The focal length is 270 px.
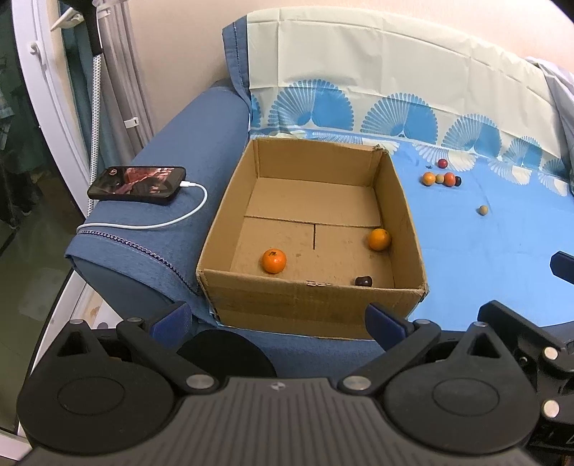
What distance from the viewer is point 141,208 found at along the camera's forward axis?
1.120 ft

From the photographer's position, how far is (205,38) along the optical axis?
2.450 ft

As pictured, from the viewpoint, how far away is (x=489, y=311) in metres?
0.096

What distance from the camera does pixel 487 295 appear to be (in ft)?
1.315

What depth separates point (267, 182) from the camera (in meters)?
0.588

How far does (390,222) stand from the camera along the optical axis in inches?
17.95

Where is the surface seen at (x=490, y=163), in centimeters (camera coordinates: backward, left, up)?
(-68.6, -73.0, 26.4)

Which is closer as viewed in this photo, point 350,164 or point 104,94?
point 350,164

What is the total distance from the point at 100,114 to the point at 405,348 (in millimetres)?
969

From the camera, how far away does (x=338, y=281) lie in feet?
1.356

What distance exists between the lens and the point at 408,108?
2.326ft

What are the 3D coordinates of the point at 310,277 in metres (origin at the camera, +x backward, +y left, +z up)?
(-0.422, -0.048, -0.061)

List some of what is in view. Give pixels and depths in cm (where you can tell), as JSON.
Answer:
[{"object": "white cable", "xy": [173, 222]}, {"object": "phone", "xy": [138, 183], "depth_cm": 36.1}, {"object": "open cardboard box", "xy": [312, 298], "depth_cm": 31.2}, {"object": "blue patterned sheet", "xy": [484, 269], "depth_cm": 44.1}, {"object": "lone tan fruit", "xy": [483, 210], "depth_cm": 54.4}, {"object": "blue sofa armrest", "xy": [172, 150], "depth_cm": 45.9}]

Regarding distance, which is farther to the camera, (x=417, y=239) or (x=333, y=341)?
(x=333, y=341)

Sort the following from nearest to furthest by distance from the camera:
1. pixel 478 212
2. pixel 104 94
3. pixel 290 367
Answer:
pixel 290 367 → pixel 478 212 → pixel 104 94

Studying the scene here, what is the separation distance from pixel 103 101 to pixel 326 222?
31.45 inches

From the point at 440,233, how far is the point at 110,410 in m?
0.617

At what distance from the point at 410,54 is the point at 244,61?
1.698 feet
